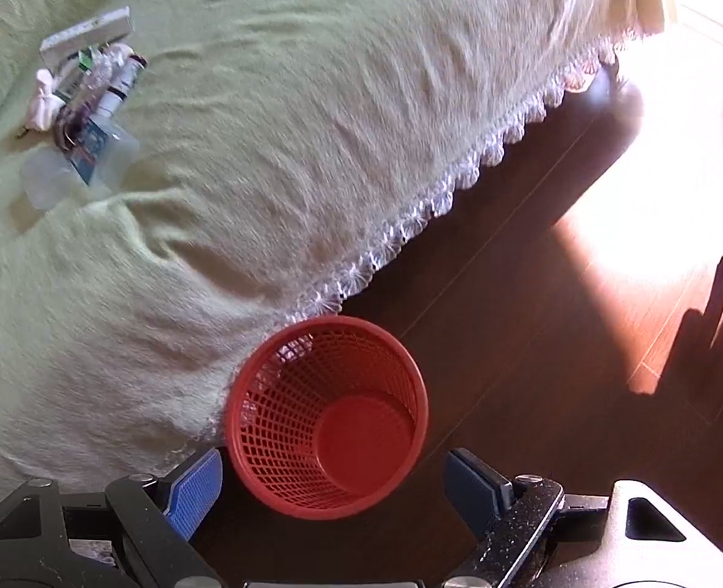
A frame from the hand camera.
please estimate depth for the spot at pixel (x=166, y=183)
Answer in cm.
It's about 35.1 cm away.

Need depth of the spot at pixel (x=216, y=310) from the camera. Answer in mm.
About 392 mm from the camera.

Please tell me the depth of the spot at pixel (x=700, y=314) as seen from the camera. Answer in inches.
Depth: 22.1 in.

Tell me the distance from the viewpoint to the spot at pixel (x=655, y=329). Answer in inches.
The camera is 22.6 in from the spot at pixel (x=655, y=329).

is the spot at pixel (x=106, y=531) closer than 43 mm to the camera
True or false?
False.

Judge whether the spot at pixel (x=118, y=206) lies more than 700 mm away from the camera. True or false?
False.

